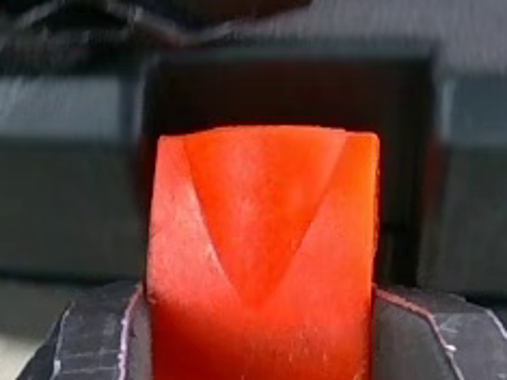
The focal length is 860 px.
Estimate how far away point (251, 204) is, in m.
0.102
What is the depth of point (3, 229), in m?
0.127
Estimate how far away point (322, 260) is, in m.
0.100
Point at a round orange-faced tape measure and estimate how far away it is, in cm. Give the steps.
Location: (262, 214)
Endpoints: (149, 273), (369, 283)
Size in the image = sqrt((369 - 149)**2 + (283 - 273)**2) = 220 px
Actual size ~ 2.6 cm
Depth = focal length * actual size / size in the image = 860 * 2.6 / 220 = 10.2 cm
